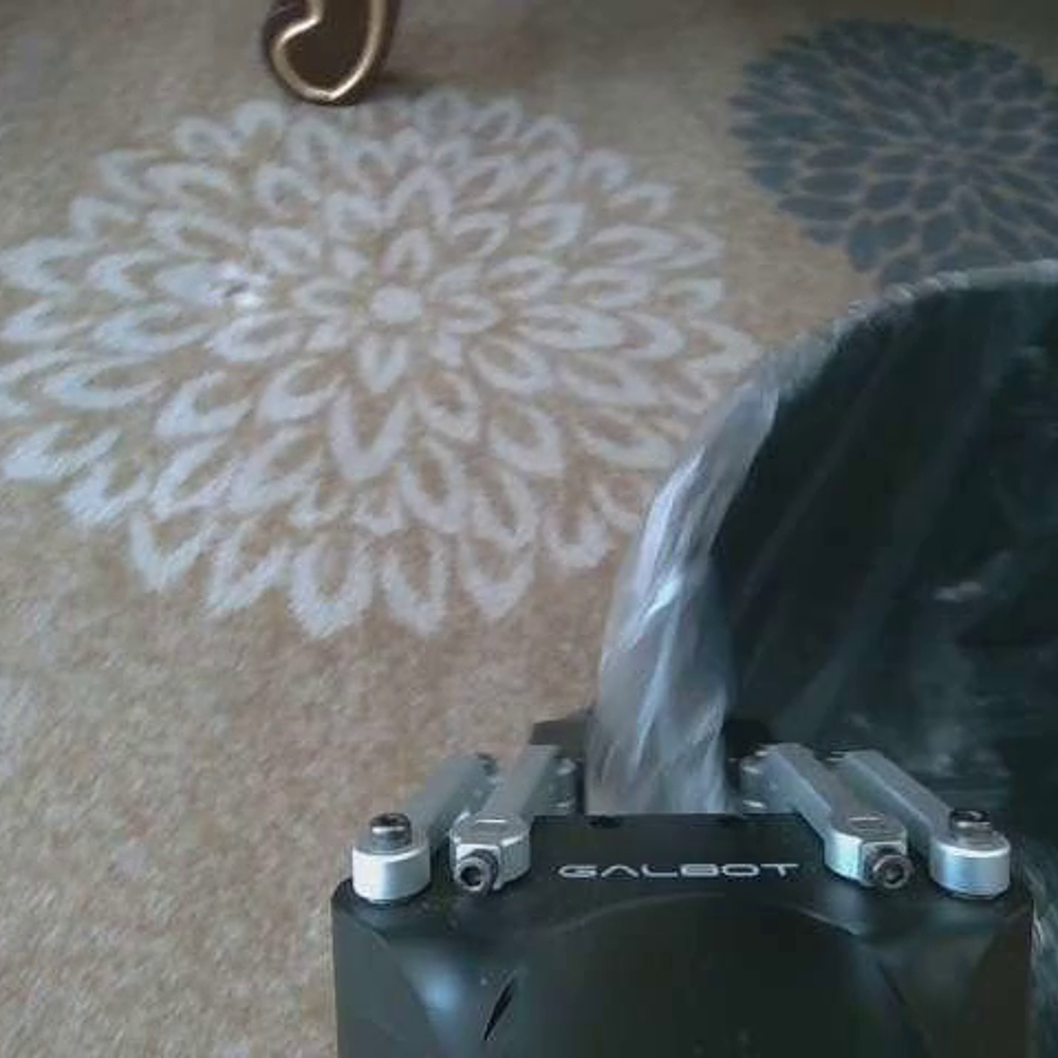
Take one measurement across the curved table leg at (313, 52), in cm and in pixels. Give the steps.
Physical size ≈ 8.3 cm
Opposite edges: (265, 52), (386, 52)
Apparent size = 386 - 265 = 121 px
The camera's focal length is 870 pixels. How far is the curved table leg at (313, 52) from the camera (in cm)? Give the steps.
Distance from the camera = focal length · physical size / apparent size = 870 · 8.3 / 121 = 59.7 cm
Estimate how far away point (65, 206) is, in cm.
53.6
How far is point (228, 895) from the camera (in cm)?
36.2
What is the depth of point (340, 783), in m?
0.392
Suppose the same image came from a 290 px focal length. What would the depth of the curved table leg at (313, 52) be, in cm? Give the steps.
Distance from the camera = focal length · physical size / apparent size = 290 · 8.3 / 121 = 19.9 cm
